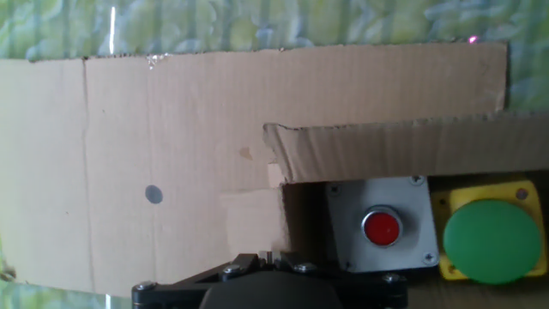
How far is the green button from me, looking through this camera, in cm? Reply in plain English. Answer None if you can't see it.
About 25.7 centimetres from the camera.

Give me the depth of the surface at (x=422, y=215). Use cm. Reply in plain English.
It's about 26.7 centimetres away.

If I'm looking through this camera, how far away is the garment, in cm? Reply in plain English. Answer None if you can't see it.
None

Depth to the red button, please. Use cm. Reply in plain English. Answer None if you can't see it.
The camera is 26.5 centimetres from the red button.

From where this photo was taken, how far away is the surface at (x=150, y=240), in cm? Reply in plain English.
The depth is 43.7 centimetres.

